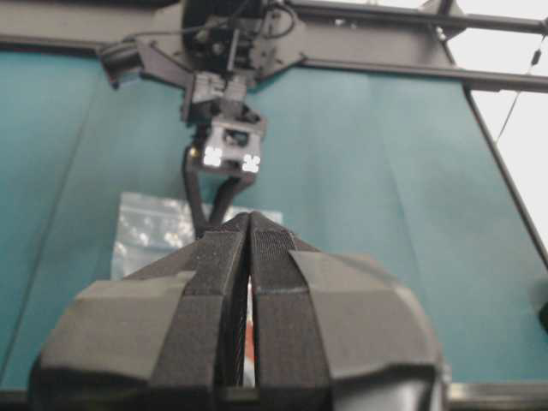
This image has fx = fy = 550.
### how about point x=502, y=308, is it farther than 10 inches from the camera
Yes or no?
yes

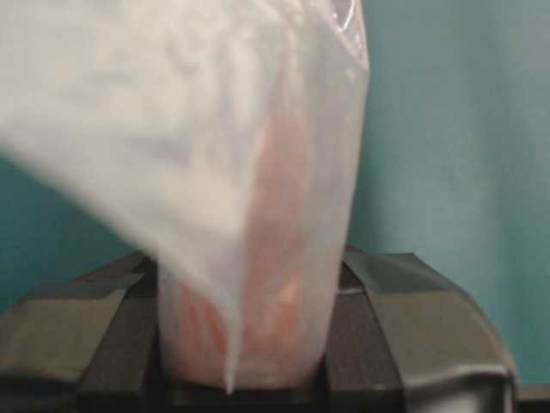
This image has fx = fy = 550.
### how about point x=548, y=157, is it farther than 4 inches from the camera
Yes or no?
yes

